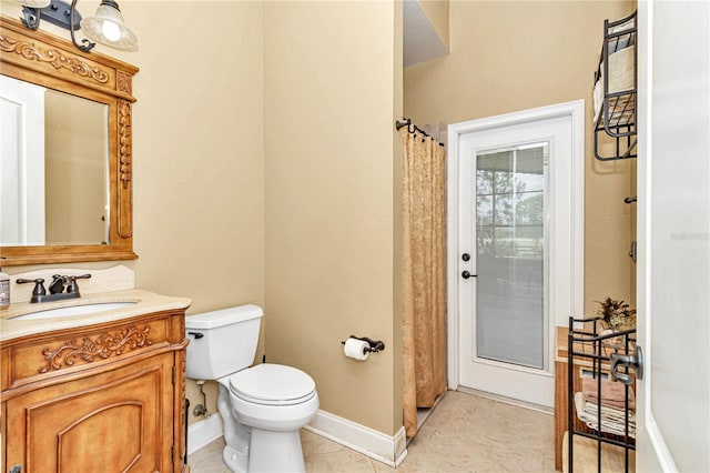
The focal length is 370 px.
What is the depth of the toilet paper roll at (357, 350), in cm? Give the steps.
Endpoints: (342, 346), (369, 346)
True size ≈ 13.7 cm
Apparent size = 369 - 342 = 27 px
Distance = focal length * true size / apparent size = 370 * 13.7 / 27 = 187.7 cm
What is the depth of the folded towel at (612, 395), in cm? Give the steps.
Endpoints: (581, 388), (634, 398)
True size ≈ 17.9 cm
Apparent size = sqrt((634 - 581)^2 + (398 - 388)^2) = 54 px
Distance = focal length * true size / apparent size = 370 * 17.9 / 54 = 122.6 cm
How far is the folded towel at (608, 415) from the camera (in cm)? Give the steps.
Endpoints: (574, 406), (636, 429)
True size ≈ 20.8 cm
Apparent size = sqrt((636 - 574)^2 + (429 - 406)^2) = 66 px
Distance = focal length * true size / apparent size = 370 * 20.8 / 66 = 116.6 cm
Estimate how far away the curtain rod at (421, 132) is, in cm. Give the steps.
Endpoints: (395, 123), (444, 144)
True size ≈ 27.7 cm
Apparent size = sqrt((444 - 395)^2 + (144 - 123)^2) = 53 px
Distance = focal length * true size / apparent size = 370 * 27.7 / 53 = 193.4 cm
